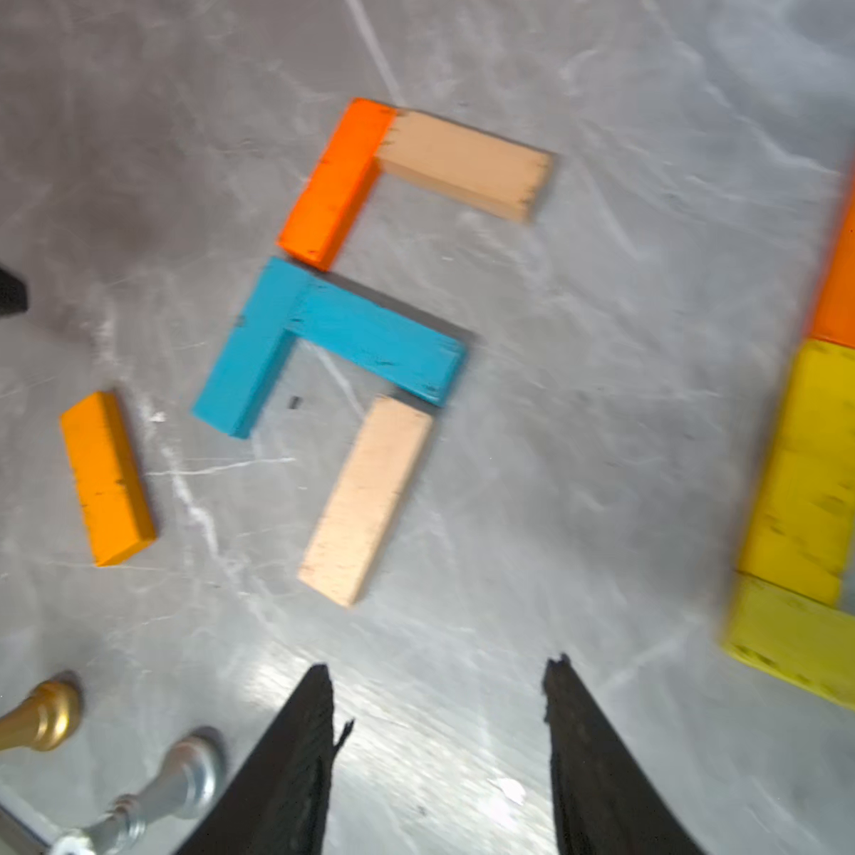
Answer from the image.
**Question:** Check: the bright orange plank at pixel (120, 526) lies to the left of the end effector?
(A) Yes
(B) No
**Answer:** A

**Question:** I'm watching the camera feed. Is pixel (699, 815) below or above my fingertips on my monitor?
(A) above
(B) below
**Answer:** B

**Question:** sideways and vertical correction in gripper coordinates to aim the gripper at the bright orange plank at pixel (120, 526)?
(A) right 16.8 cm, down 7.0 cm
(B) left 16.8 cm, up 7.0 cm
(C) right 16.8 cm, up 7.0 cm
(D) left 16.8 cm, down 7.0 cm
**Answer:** D

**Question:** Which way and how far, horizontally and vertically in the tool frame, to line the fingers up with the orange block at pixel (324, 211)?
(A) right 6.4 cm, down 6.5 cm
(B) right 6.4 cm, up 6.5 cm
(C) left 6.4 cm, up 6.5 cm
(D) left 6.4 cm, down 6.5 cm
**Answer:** C

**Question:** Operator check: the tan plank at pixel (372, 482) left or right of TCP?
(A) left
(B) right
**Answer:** A

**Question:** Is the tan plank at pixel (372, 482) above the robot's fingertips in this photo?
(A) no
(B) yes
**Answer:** B

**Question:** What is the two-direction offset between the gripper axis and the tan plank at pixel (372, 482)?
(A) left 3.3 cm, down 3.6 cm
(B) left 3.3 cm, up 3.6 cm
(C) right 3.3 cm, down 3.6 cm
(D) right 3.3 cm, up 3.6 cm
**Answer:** A

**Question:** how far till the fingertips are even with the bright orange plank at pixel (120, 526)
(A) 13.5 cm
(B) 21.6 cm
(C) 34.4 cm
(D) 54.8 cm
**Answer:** A

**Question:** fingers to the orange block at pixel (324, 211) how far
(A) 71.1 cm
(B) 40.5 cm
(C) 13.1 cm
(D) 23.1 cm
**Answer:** D

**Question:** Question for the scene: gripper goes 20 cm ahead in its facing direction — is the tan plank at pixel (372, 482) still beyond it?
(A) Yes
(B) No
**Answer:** B

